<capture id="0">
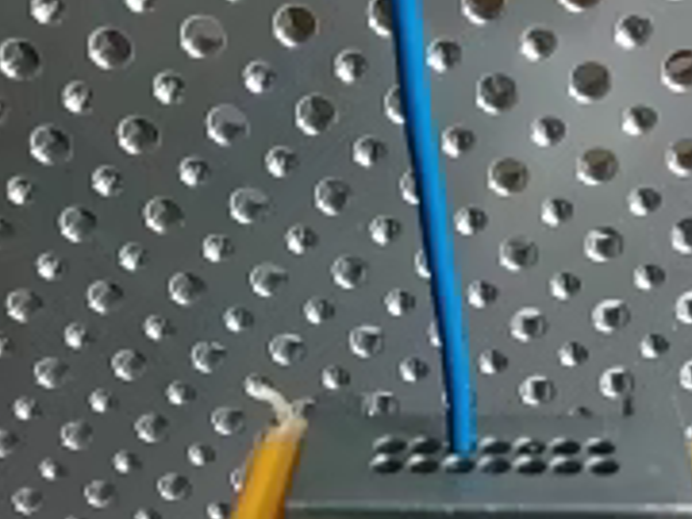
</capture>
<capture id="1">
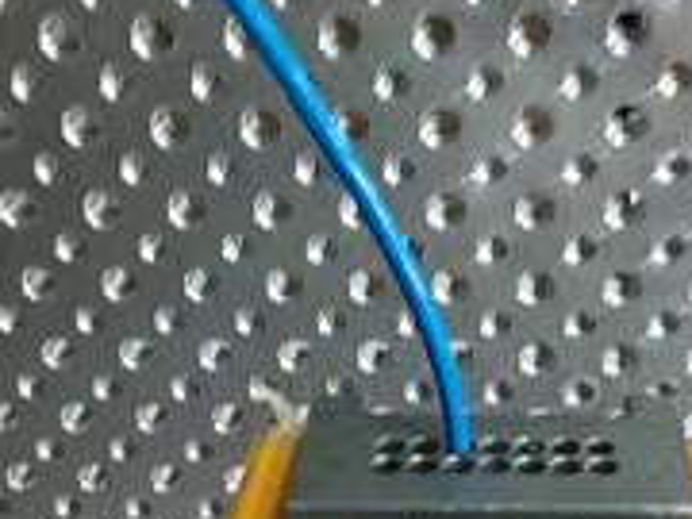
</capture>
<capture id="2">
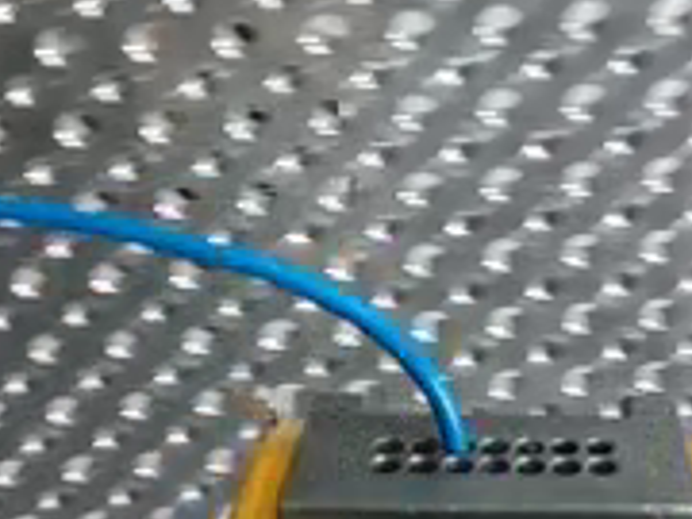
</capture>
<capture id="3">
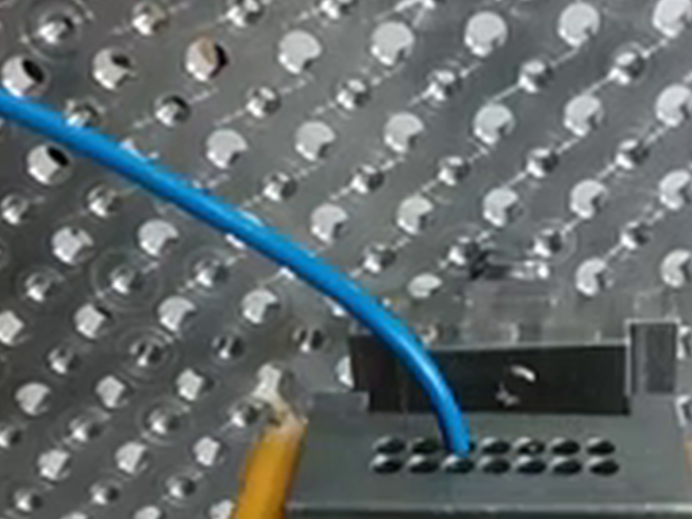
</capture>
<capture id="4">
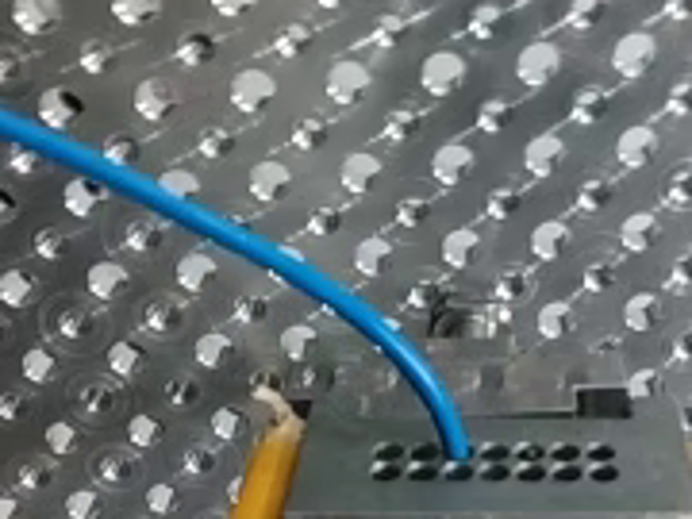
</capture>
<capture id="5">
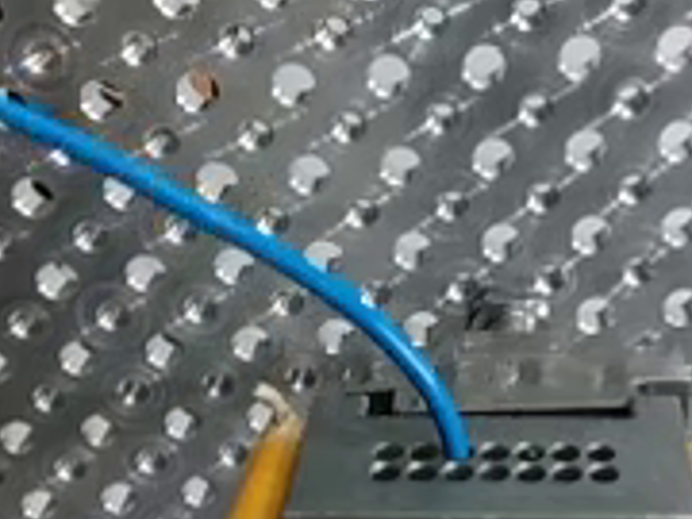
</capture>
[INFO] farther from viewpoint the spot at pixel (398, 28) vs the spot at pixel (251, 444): The spot at pixel (251, 444)
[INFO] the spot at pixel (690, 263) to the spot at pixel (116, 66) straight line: 13 centimetres
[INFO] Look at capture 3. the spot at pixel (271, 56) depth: 25 centimetres
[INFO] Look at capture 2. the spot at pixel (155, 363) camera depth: 32 centimetres
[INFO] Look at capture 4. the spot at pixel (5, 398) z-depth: 29 centimetres
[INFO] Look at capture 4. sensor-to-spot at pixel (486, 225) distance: 25 centimetres
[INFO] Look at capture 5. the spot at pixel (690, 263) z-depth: 25 centimetres
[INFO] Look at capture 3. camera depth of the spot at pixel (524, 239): 26 centimetres
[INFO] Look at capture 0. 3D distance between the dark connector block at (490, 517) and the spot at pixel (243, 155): 16 centimetres
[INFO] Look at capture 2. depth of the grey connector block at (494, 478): 12 centimetres
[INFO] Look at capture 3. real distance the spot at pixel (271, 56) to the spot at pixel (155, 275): 6 centimetres
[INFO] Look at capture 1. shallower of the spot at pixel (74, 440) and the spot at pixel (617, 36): The spot at pixel (617, 36)
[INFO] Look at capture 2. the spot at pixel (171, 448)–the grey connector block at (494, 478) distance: 22 centimetres
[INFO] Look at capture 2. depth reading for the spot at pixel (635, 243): 29 centimetres
